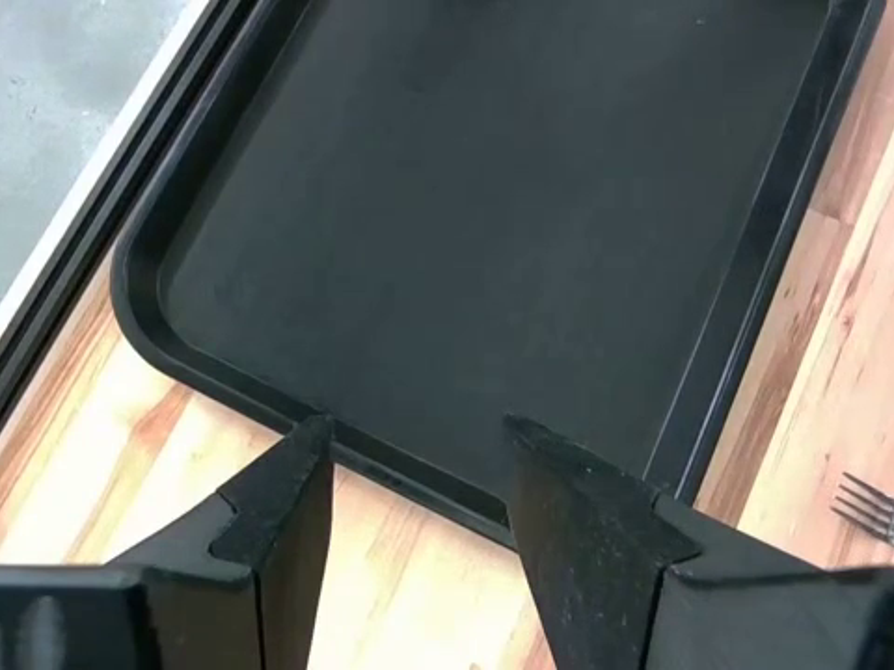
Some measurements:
To slide the fork at column 872, row 510 away from the centre of the photo, which side of it should I push, right or left?
left
To slide the fork at column 872, row 510 to the horizontal centre of the photo, which way should it move, right or left?
left
